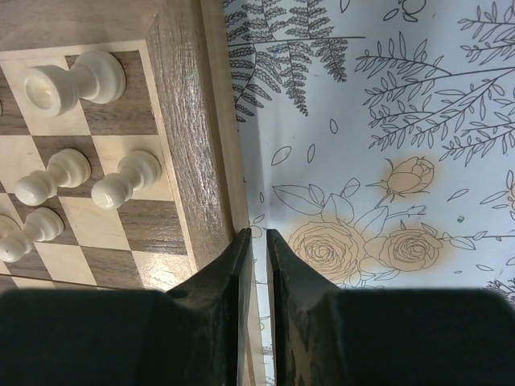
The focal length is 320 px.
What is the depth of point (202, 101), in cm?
11.2
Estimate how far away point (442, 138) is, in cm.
12.4
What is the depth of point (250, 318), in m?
0.178
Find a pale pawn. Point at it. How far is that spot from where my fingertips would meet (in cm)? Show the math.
Where the fingertips would meet: at (256, 237), depth ≈ 14.9 cm
Pale pawn: at (138, 173), depth ≈ 12.1 cm
Ahead = object depth − fingertip depth = 12.1 − 14.9 = -2.8 cm
Right of the fingertips ≈ -4.5 cm
Down from the fingertips ≈ -2.8 cm
Straight-line distance = √(ahead² + right² + down²) = √((-2.8)² + (-4.5)² + (-2.8)²) = 6.0 cm
